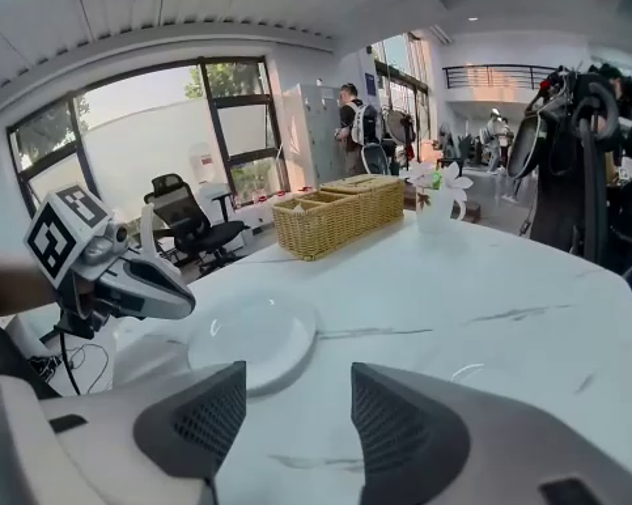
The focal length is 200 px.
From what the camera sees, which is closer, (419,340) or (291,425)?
(291,425)

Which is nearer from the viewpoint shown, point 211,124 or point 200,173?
point 200,173

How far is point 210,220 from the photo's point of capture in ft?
6.305

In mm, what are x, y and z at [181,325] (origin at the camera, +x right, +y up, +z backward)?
(-199, -105, -242)

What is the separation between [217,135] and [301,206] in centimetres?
272.0

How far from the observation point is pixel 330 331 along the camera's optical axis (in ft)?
0.696

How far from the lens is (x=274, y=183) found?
3047mm

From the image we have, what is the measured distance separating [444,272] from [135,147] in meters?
3.043

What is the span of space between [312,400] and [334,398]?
0.064 ft

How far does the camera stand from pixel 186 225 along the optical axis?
1.626 meters

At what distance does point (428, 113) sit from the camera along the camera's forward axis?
157.41 inches

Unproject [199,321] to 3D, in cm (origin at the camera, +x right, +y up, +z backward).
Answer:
(-16.8, -9.8, -24.7)

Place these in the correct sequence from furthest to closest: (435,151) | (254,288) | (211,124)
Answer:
(435,151)
(211,124)
(254,288)

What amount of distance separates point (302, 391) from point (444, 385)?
131 mm

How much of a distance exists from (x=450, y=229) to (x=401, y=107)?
467.1cm

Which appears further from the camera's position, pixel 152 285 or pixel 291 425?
pixel 152 285

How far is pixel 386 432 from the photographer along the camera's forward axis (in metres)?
0.062

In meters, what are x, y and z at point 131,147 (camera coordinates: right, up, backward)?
(-2.164, 1.332, -1.669)

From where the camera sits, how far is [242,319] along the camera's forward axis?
0.797 ft

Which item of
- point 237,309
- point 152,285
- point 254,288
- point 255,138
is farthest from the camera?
point 255,138

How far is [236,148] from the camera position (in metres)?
2.529

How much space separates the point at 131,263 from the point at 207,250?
1645mm

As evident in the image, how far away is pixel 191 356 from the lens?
18.0cm
